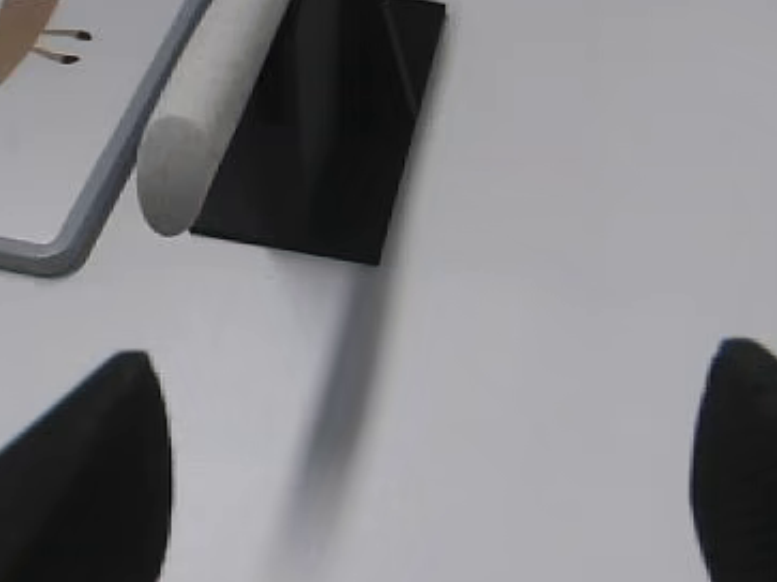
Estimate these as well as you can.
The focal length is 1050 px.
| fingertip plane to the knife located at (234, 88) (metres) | 0.171 |
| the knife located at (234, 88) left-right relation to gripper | left |
